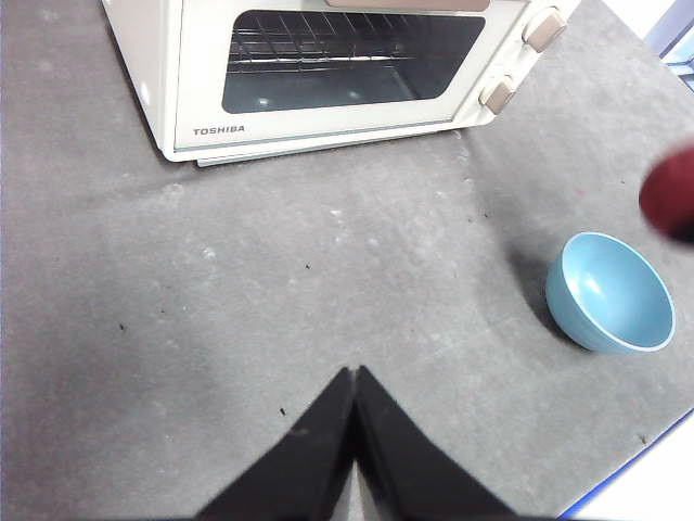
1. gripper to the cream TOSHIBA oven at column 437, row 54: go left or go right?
Right
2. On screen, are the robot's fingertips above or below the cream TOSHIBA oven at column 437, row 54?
Below
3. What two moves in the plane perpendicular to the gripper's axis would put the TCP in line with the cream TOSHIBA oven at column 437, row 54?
Right 3.1 inches, up 3.6 inches
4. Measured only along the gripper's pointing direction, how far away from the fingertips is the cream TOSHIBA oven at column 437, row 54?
About 16.2 inches
